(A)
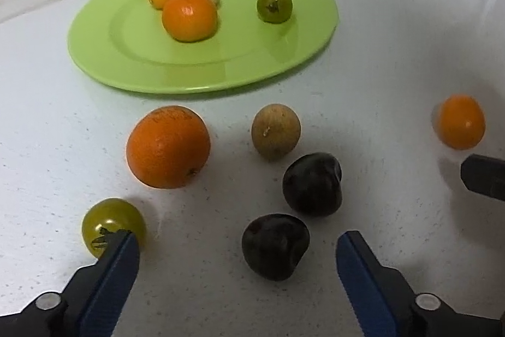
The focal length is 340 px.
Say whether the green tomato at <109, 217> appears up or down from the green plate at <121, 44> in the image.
Down.
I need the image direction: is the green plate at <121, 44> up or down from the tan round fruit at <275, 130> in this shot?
Up.
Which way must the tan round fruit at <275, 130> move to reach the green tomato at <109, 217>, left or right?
Left.
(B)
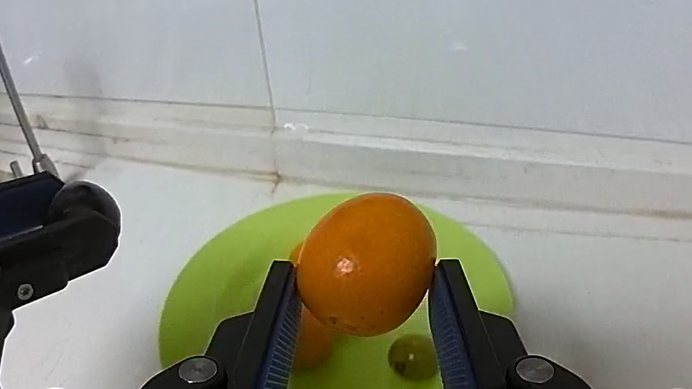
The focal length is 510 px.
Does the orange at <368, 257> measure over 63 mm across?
Nope.
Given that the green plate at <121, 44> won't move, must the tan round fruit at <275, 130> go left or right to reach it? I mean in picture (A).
Left.
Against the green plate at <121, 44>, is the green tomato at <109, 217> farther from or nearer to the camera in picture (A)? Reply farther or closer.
Closer.
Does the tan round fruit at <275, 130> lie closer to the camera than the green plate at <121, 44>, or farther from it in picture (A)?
Closer.
